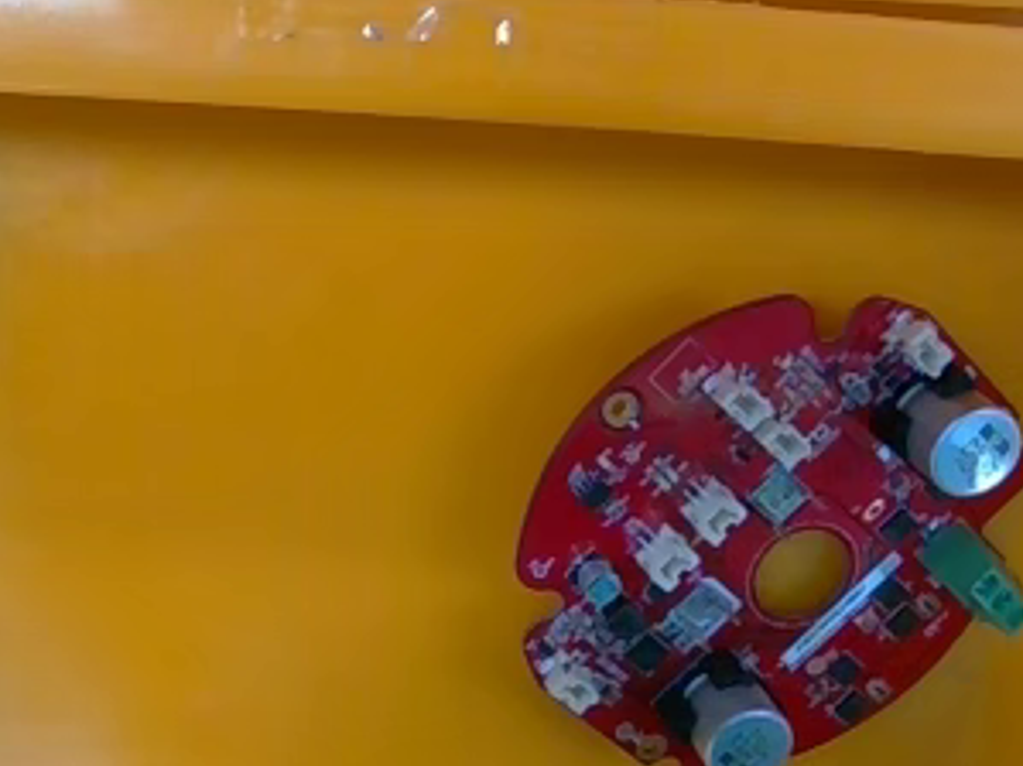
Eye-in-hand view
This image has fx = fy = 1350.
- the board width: 0.09 m
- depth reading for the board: 0.23 m
